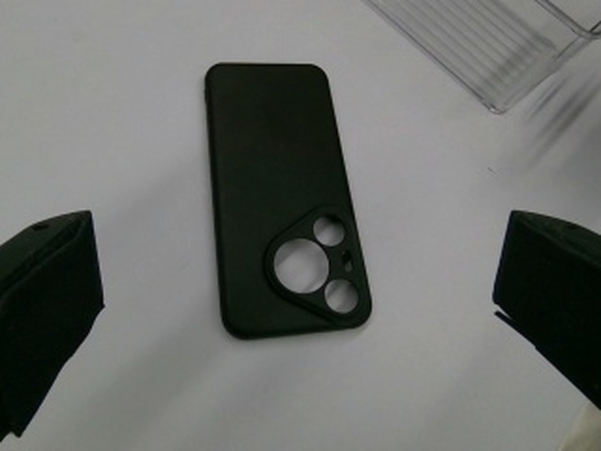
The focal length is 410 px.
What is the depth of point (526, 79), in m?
0.285
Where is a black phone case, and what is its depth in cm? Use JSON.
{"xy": [278, 177], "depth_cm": 22.8}
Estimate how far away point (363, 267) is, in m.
0.218
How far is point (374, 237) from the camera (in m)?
0.235
